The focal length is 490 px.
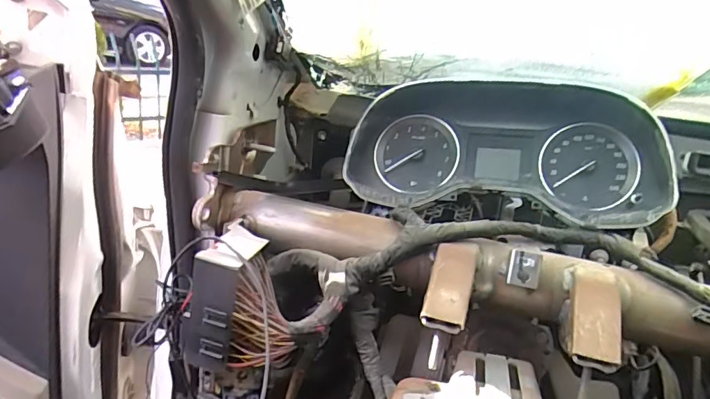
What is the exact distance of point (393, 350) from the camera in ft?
2.06

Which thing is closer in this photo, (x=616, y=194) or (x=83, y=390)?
(x=616, y=194)

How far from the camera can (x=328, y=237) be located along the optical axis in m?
0.55

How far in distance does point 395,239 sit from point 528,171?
0.17 m

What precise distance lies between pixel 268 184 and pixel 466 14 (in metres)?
0.30

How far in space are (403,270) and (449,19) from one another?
29.2 centimetres

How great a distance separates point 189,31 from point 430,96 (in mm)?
262

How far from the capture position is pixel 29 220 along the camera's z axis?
21.13 inches

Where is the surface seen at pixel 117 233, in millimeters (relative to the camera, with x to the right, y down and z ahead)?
(-288, 41, 600)

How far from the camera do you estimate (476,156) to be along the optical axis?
572 mm

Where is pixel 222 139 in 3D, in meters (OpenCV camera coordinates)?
(-0.154, -0.070, 0.576)

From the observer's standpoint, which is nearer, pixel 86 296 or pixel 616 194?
pixel 616 194

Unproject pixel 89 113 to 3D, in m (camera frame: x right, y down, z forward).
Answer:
(-0.285, -0.093, 0.531)

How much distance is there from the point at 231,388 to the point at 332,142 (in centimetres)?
36.3

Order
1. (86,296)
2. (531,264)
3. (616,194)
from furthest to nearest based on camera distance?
(86,296), (616,194), (531,264)

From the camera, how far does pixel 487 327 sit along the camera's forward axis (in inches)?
23.52

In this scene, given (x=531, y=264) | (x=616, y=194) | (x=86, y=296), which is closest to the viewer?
(x=531, y=264)

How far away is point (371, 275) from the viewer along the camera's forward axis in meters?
0.51

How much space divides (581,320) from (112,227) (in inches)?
20.45

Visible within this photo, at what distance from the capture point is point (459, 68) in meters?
0.69

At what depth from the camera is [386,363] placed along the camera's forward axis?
0.62 meters

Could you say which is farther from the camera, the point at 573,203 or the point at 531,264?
the point at 573,203

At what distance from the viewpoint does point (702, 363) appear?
0.53 metres
